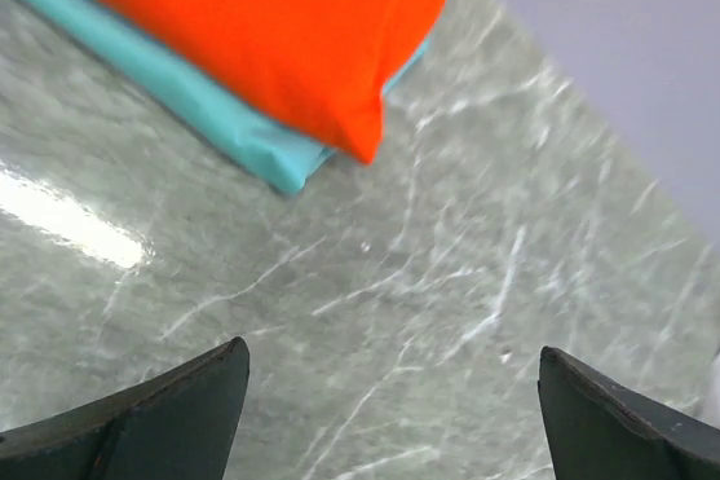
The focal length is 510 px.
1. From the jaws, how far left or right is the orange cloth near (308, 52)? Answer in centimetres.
left: 6.0 centimetres
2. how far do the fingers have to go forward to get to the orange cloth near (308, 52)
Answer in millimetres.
roughly 227 millimetres
